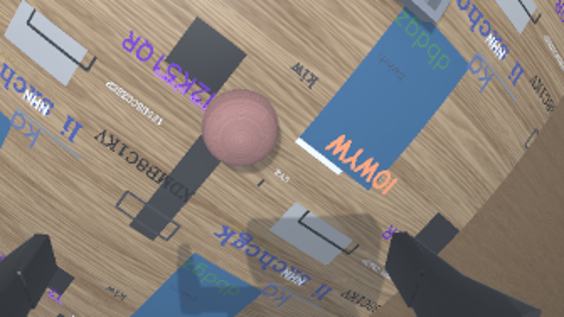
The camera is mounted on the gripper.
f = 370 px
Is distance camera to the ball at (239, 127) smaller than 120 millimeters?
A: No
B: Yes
A: No
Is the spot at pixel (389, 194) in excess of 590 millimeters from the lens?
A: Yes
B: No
B: No
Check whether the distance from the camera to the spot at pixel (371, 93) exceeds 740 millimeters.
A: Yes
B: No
B: No
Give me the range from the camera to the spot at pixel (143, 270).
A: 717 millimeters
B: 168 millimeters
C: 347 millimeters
C: 347 millimeters
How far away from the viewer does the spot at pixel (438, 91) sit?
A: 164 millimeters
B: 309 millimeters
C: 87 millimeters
B: 309 millimeters
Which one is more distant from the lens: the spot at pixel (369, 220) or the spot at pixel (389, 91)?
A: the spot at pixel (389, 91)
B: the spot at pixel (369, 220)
B: the spot at pixel (369, 220)
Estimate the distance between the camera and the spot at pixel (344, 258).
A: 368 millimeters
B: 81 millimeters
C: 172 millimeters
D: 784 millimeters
A: 368 millimeters
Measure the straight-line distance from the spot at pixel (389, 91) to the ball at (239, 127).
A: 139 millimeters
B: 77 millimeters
A: 139 millimeters
